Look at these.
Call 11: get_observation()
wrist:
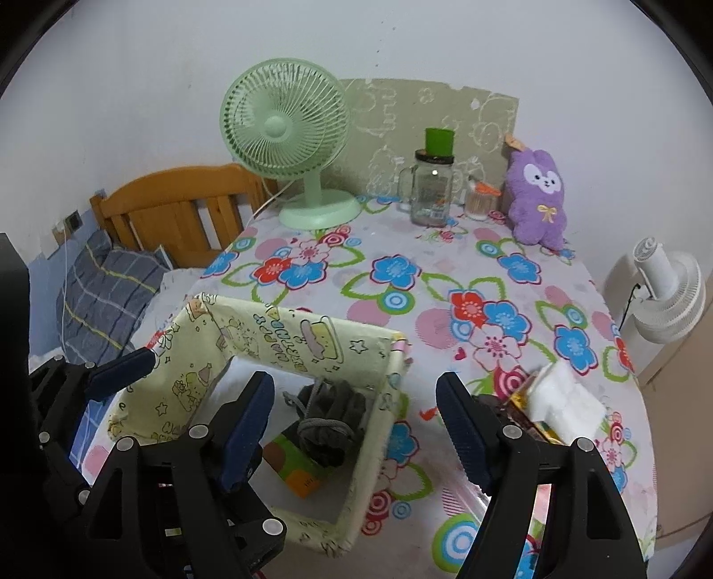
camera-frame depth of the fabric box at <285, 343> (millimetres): 235
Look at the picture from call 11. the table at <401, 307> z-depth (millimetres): 352
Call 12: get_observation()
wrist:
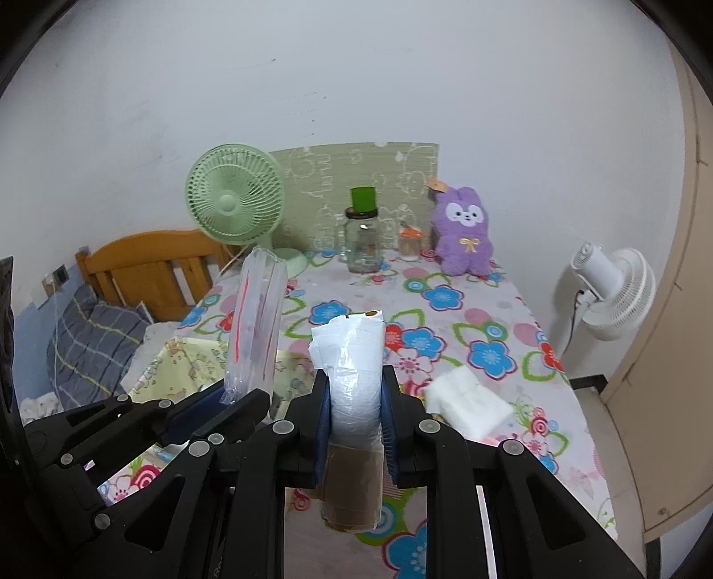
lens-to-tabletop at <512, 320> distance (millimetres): 447
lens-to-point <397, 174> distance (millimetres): 622
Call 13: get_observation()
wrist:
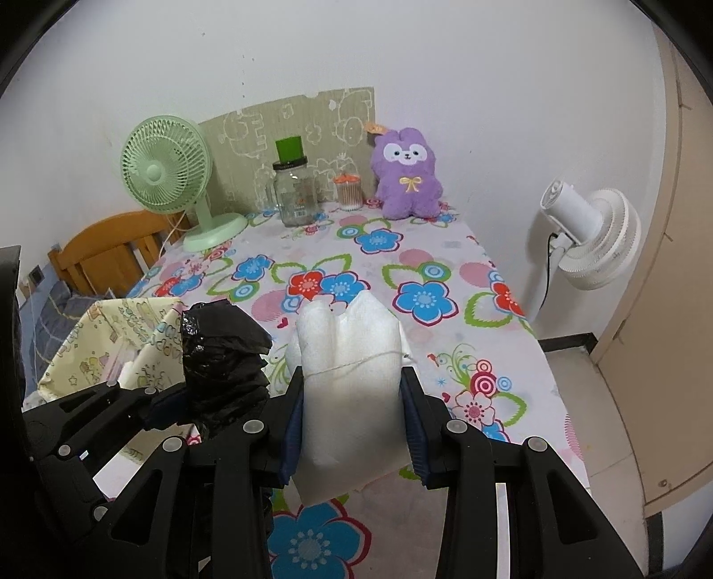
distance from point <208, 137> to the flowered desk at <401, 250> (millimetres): 577
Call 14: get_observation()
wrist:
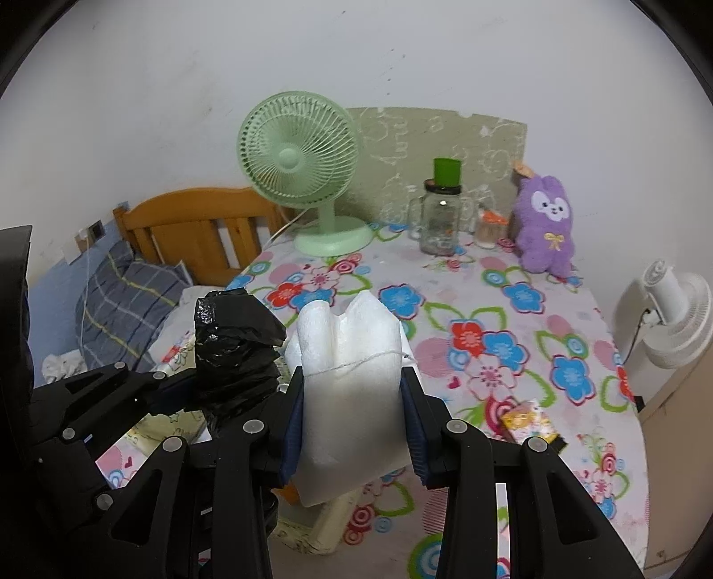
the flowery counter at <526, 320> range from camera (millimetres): 368
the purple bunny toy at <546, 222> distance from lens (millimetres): 426
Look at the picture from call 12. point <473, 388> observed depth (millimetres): 285
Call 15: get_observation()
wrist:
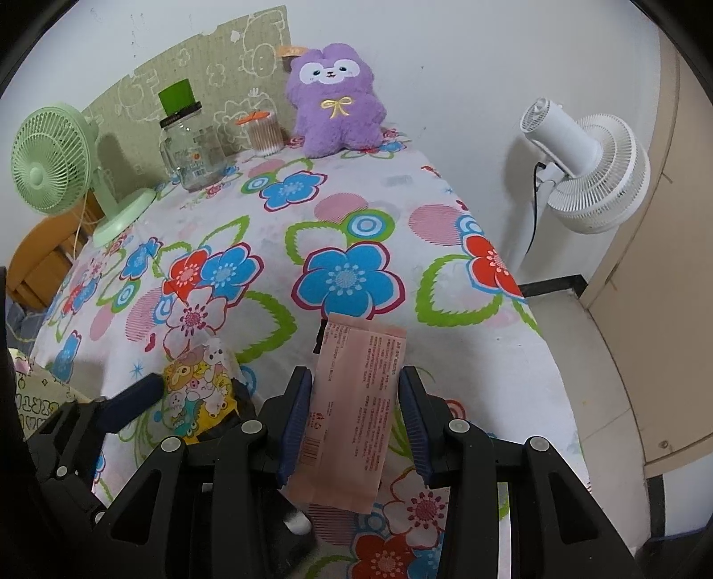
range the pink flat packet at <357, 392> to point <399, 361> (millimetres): 24
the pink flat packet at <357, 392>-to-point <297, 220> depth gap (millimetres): 144
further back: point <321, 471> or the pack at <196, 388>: pack at <196, 388>
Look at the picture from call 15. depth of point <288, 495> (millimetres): 98
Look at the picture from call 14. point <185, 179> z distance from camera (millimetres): 723
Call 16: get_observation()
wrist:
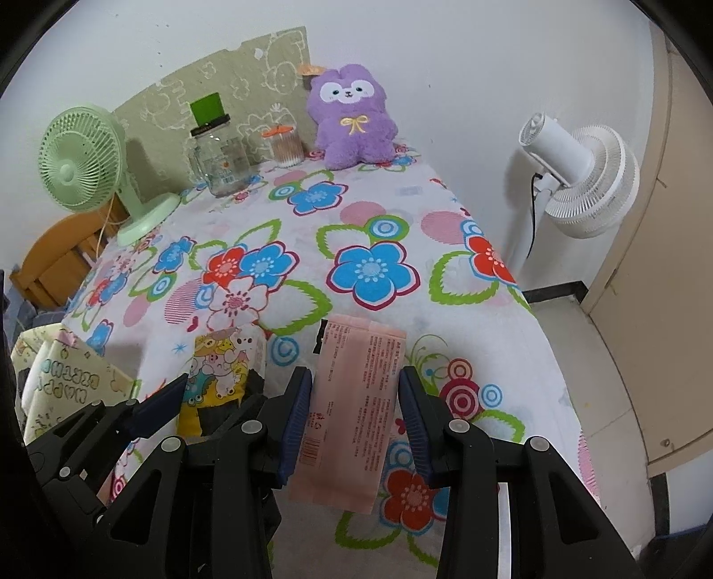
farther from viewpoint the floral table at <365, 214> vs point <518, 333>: floral table at <365, 214>
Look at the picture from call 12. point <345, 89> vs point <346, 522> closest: point <346, 522>
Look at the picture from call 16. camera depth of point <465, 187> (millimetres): 612
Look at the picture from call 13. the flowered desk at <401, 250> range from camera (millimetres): 441
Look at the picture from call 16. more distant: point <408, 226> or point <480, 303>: point <408, 226>
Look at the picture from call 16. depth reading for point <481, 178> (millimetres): 592
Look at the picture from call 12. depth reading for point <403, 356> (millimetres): 403
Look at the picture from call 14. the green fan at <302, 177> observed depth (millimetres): 412
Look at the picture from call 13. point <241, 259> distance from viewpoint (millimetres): 481
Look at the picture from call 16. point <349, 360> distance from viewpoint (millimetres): 125
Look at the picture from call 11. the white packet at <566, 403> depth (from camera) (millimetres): 178
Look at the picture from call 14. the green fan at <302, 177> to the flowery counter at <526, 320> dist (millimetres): 425
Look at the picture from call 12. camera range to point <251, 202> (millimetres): 469
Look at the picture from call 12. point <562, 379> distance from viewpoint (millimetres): 321
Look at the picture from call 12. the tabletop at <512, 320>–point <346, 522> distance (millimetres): 468
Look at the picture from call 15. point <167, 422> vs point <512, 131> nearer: point <167, 422>
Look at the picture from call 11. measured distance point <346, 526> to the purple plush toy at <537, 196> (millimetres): 578
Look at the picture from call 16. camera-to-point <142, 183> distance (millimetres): 484
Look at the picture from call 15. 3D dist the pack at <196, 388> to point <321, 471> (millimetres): 87
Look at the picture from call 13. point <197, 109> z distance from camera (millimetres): 482
